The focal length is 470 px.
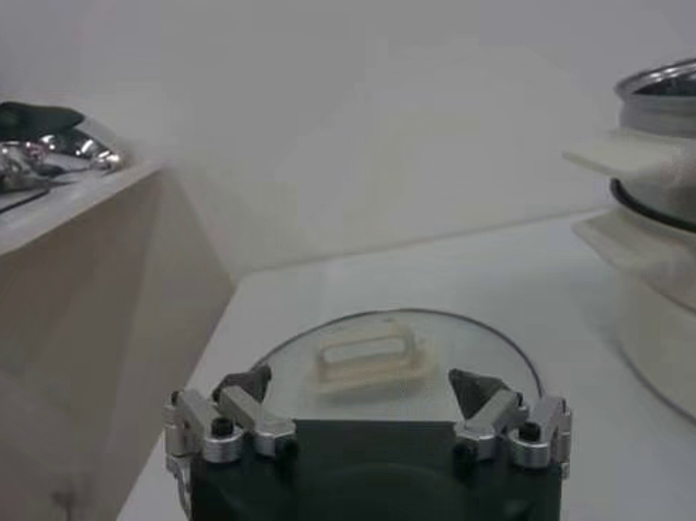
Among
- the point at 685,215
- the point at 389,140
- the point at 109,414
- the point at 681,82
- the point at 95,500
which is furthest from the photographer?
the point at 95,500

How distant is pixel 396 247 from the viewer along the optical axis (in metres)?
0.711

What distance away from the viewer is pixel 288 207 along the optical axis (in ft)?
2.300

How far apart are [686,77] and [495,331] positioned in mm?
268

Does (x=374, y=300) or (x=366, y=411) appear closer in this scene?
(x=366, y=411)

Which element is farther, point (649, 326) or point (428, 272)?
point (428, 272)

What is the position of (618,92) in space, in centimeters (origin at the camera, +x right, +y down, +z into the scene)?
(18.5, -11.5, 31.7)

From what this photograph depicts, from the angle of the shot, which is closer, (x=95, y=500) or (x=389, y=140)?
(x=389, y=140)

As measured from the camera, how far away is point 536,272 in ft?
1.816

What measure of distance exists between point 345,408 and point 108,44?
575mm

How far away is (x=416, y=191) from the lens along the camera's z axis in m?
0.683

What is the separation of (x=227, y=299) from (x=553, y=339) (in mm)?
510

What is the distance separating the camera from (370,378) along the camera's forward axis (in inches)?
15.43

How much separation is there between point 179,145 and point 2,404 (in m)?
0.630

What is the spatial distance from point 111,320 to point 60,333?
0.101 metres

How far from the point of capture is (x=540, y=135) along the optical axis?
0.646 meters

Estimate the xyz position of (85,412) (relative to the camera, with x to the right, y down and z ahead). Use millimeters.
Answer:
(-493, 286, 865)

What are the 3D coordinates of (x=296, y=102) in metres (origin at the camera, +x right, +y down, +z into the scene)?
(-0.071, -0.218, 0.644)

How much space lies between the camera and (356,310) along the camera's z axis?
0.557 m

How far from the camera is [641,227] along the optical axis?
30.3cm

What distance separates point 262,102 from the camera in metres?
0.646

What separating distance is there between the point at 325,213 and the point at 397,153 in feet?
0.450

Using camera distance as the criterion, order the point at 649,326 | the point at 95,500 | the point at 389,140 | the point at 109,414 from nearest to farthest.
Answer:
the point at 649,326
the point at 389,140
the point at 109,414
the point at 95,500
